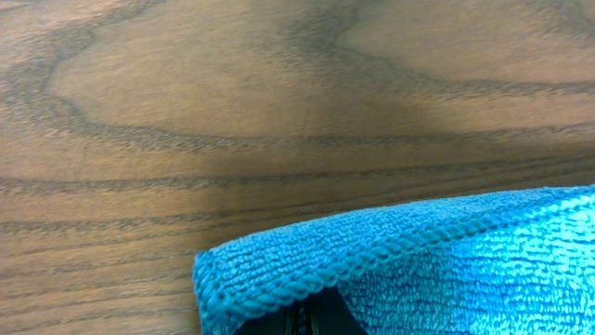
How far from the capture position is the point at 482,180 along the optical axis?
0.10 meters

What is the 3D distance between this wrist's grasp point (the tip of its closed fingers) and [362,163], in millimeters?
43

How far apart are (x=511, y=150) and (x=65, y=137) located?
0.528 feet

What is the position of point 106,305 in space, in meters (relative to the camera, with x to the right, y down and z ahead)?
(-0.065, 0.046, 0.100)

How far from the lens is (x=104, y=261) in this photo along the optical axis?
102 mm

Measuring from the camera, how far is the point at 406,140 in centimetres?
10.6

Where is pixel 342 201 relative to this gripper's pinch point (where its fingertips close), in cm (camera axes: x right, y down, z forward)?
(1.5, -2.2, 0.8)

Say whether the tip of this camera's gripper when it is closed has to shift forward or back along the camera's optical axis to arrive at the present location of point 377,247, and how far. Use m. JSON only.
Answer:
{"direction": "back", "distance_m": 0.023}

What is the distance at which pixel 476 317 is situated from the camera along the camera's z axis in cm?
9.4

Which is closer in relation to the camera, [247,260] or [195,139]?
[247,260]

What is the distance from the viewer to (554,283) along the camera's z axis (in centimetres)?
9.4

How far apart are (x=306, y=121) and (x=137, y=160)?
2.46 inches

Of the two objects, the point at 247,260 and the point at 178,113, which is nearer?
the point at 247,260

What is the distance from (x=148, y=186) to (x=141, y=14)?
0.227ft

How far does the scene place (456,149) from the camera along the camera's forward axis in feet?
0.34

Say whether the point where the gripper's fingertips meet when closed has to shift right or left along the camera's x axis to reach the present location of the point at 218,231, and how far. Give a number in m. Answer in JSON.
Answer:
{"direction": "left", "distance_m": 0.027}

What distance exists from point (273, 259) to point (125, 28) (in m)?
0.11

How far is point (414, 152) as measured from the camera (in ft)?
0.34

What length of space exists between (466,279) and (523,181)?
0.131ft

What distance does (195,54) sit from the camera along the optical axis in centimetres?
11.5

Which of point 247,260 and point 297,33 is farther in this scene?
point 297,33

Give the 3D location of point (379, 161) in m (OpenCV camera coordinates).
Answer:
(0.028, -0.002, 0.105)

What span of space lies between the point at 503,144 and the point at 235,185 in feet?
0.31

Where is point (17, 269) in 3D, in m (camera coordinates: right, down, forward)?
(-0.097, 0.035, 0.103)

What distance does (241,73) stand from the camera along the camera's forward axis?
4.44 inches
